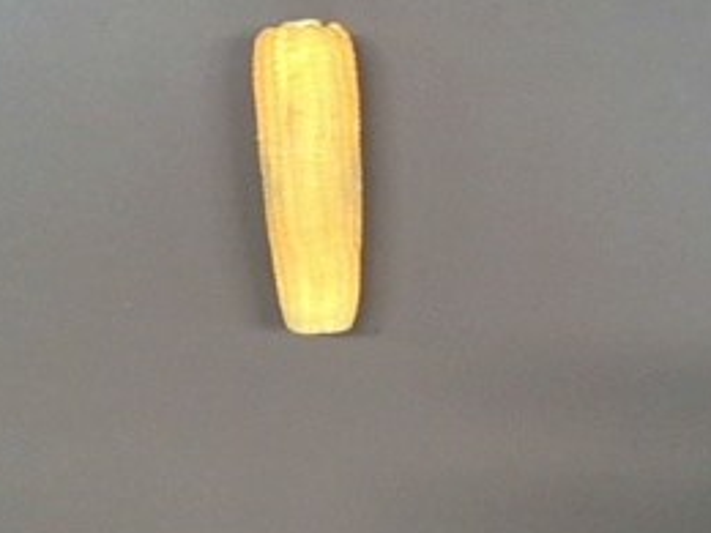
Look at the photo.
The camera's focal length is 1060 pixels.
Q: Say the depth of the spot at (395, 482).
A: About 57.9 centimeters.
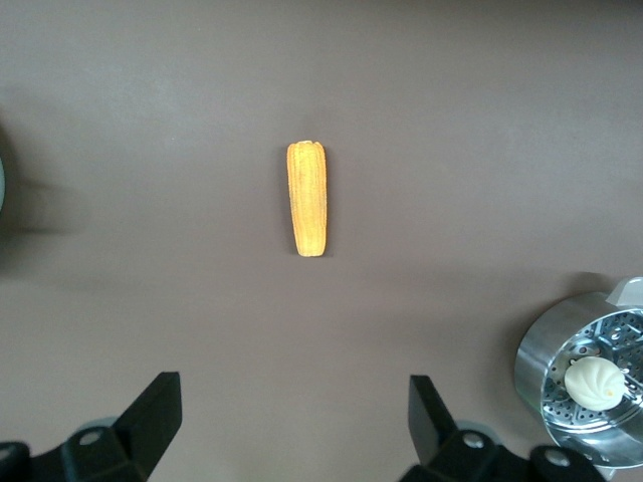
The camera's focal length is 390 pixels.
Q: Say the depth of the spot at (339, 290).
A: About 57.5 centimeters.
